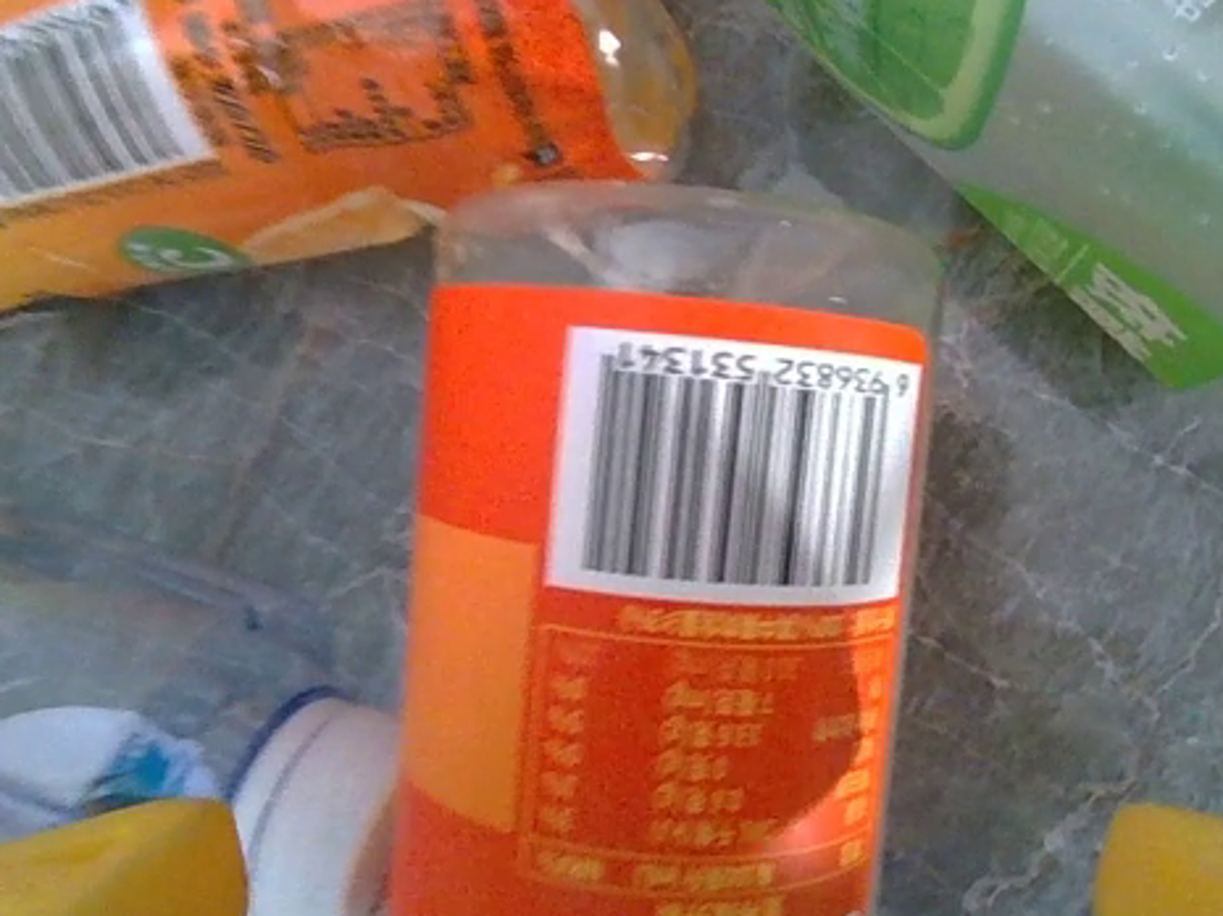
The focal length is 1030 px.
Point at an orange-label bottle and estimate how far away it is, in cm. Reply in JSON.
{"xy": [658, 712], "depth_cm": 9.6}
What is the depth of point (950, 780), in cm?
14.6
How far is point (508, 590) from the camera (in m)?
0.098
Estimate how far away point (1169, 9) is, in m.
0.089
